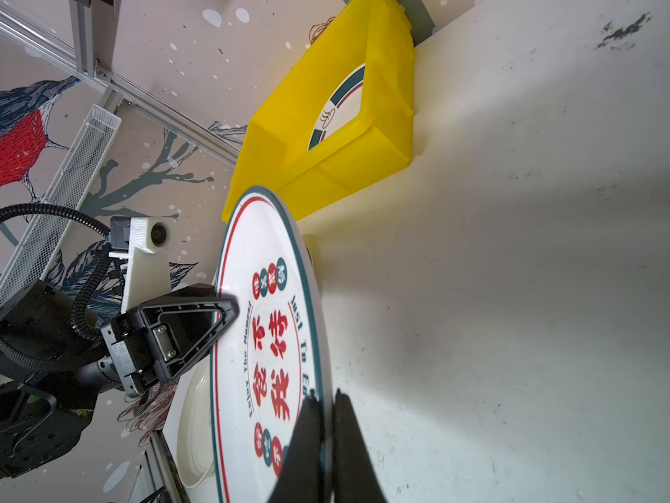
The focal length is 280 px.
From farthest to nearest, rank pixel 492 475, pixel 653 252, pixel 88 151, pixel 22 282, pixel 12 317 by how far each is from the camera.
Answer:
pixel 88 151 > pixel 22 282 > pixel 12 317 > pixel 492 475 > pixel 653 252

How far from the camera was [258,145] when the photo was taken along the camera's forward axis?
23.65 inches

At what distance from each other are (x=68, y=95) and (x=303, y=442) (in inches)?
35.46

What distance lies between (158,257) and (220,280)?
69mm

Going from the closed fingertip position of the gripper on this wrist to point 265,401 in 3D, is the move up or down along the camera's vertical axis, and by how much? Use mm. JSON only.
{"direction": "down", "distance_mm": 33}

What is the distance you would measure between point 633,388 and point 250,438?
0.725ft

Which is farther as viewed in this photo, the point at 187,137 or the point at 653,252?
the point at 187,137

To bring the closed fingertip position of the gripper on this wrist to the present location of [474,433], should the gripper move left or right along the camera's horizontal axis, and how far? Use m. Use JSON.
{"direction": "right", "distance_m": 0.104}

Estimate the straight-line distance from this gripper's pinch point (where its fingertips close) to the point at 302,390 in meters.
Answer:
0.027

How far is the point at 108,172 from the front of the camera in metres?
0.669

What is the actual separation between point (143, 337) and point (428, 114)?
375 millimetres

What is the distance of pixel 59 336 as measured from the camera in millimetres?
244

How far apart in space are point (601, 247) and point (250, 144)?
57.2 centimetres

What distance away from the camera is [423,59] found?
390mm

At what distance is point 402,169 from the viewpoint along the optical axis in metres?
0.349

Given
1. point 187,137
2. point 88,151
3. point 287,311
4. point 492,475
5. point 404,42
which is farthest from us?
point 187,137

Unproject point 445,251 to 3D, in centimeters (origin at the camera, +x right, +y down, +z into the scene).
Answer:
(10.5, 0.0, 27.2)

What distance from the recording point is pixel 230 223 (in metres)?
0.209

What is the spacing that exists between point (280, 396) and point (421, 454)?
151 mm

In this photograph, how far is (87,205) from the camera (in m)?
0.643

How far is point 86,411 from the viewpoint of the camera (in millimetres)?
276

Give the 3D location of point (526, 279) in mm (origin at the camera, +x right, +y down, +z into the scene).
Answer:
(143, 20, 215)

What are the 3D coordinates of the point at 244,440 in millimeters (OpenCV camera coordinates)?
(-58, 113, 180)

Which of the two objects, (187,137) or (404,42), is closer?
(404,42)

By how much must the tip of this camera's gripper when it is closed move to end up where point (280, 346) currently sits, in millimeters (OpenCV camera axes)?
(-26, -1, 60)

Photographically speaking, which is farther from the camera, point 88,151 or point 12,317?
point 88,151

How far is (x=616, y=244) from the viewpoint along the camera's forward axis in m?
0.185
